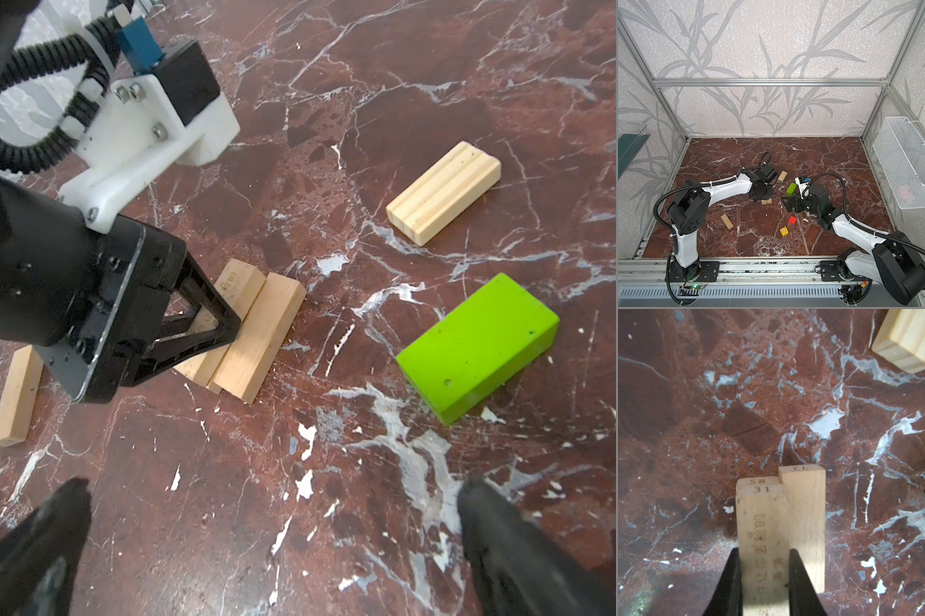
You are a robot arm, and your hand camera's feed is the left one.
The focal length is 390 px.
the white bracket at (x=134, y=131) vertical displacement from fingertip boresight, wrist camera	Up: 2.5 inches
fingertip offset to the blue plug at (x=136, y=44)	Left: 2.1 inches; up: 3.8 inches; forward: 5.0 inches
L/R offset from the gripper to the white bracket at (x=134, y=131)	Left: 2.3 inches
